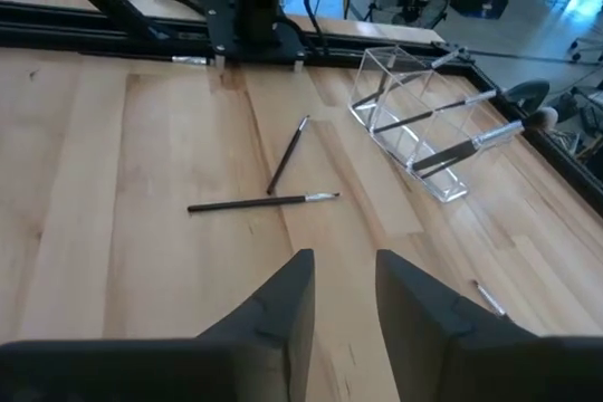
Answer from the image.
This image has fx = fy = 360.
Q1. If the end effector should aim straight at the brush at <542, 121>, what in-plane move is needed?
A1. 19.1 centimetres to the right; 1.2 centimetres up

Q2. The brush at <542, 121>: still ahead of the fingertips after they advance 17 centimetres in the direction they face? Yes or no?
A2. yes

